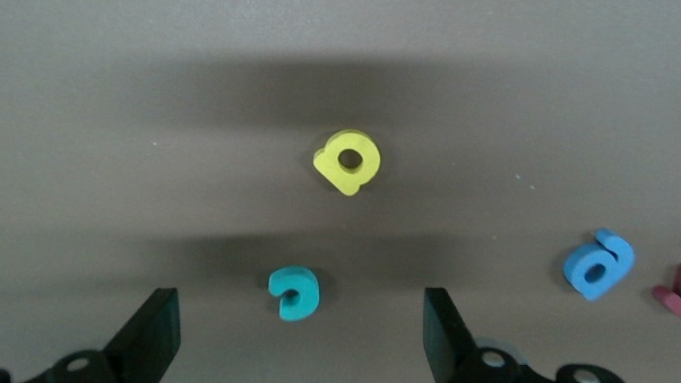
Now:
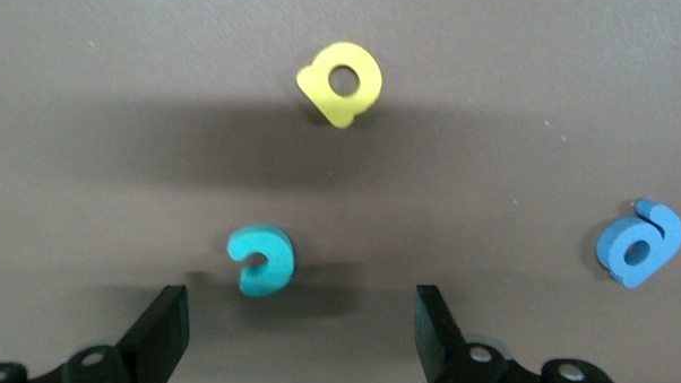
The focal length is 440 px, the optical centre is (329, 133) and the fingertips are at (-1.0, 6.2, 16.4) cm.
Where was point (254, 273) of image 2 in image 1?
[289, 304]
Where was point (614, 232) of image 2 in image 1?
[577, 257]
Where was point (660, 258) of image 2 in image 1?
[614, 277]
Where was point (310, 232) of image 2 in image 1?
[331, 269]
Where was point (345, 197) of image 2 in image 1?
[357, 242]
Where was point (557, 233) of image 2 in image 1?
[530, 259]
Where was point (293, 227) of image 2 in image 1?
[317, 267]
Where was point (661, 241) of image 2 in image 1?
[615, 263]
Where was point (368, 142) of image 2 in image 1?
[373, 203]
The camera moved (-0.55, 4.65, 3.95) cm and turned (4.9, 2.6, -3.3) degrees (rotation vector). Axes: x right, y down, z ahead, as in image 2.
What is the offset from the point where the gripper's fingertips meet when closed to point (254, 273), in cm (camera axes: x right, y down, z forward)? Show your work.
In image 1: (289, 304)
Lens distortion: small
Without the rotation = (289, 304) rotated by (-4.9, -2.6, 3.3) degrees = (255, 347)
Shift in y = 347 - 273 = 74 px
Pixels from centre = 347 - 133 = 214 px
Depth = (focal length * move down - pixels from centre * move ahead) / shift = (440 * 4.65 - 214 * 3.95) / 74 = (2046 - 845.3) / 74 = 1200.7 / 74 = 16.2 cm
Right of the camera = (x - centre x) * depth / focal length = (254 - 329) * 16.2 / 440 = -2.8 cm
Down from the camera = (y - centre y) * depth / focal length = (273 - 133) * 16.2 / 440 = 5.2 cm
From the fingertips = (right, down, depth) - fingertips = (-2.8, 5.2, 16.2) - (-1.0, 6.2, 16.4) = (-1.8, -1.0, -0.2) cm
Would the fingertips close on that exact spot? maybe
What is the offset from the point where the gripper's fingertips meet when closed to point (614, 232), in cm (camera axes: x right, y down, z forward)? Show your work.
In image 1: (577, 257)
Lens distortion: small
Without the rotation = (577, 257) rotated by (-4.9, -2.6, 3.3) degrees = (550, 309)
Shift in y = 309 - 232 = 77 px
Pixels from centre = 309 - 133 = 176 px
Depth = (focal length * move down - pixels from centre * move ahead) / shift = (440 * 4.65 - 176 * 3.95) / 77 = (2046 - 695.2) / 77 = 1350.8 / 77 = 17.5 cm
Right of the camera = (x - centre x) * depth / focal length = (614 - 329) * 17.5 / 440 = 11.3 cm
Down from the camera = (y - centre y) * depth / focal length = (232 - 133) * 17.5 / 440 = 3.9 cm
From the fingertips = (right, down, depth) - fingertips = (11.3, 3.9, 17.5) - (-1.0, 6.2, 16.4) = (12.3, -2.3, 1.1) cm
Would the fingertips close on that exact spot? no
